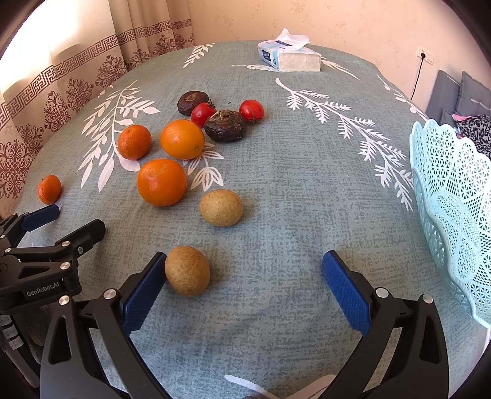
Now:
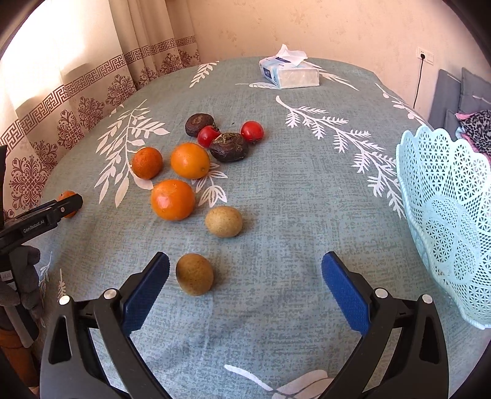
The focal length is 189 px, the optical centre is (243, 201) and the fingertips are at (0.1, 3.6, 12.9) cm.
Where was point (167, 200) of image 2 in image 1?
[155, 182]
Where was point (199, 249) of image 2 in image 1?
[191, 240]
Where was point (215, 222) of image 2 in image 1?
[212, 208]
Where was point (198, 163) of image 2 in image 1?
[191, 142]
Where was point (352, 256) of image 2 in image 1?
[362, 250]
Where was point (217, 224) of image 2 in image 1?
[214, 211]
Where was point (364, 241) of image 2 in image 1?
[374, 233]
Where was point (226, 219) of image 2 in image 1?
[225, 205]
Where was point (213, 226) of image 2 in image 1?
[209, 212]
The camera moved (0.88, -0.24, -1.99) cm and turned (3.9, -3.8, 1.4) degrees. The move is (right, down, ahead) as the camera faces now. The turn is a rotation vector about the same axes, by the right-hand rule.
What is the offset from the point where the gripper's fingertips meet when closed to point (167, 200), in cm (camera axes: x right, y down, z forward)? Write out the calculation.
Same point in image 1: (155, 182)
Lens distortion: small
Corrected for the turn = (155, 182) rotated by (-3.9, 3.8, -1.4) degrees = (170, 197)
Parallax in x = 170 - 167 = 3 px, too small to triangulate
Depth by eye: about 14.5 cm
Right of the camera: about -6.1 cm
Down from the camera: about -0.1 cm
Offset = (right, down, depth) - fingertips = (-6.1, -0.1, 14.5) - (0.1, 3.6, 12.9) = (-6.2, -3.7, 1.6) cm
Would the fingertips close on that exact spot? no
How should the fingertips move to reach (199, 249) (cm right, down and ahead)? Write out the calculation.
Same point in image 1: (191, 240)
Lens distortion: small
Corrected for the turn = (191, 240) rotated by (-3.9, 3.8, -1.4) degrees = (205, 254)
Parallax in x = 205 - 199 = 6 px, too small to triangulate
Depth by eye: about 14.0 cm
Right of the camera: about -3.4 cm
Down from the camera: about 3.7 cm
Offset = (right, down, depth) - fingertips = (-3.4, 3.7, 14.0) - (0.1, 3.6, 12.9) = (-3.5, 0.1, 1.1) cm
Would the fingertips close on that exact spot? maybe
